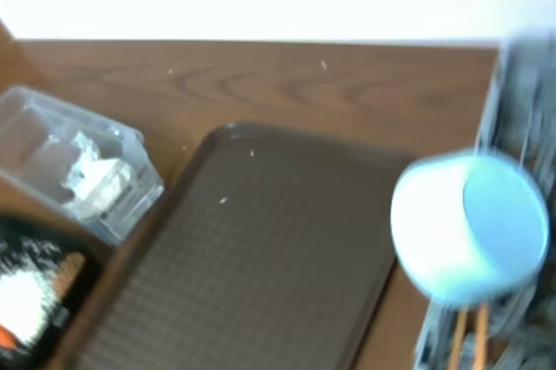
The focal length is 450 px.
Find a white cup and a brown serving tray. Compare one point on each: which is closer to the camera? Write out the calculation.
White cup: pixel (470, 216), depth ≈ 29.5 cm
Brown serving tray: pixel (210, 366), depth ≈ 46.9 cm
Compare the depths: 29.5 < 46.9
Closer: white cup
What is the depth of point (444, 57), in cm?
58.6
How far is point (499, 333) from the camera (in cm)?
39.0
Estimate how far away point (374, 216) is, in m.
0.499
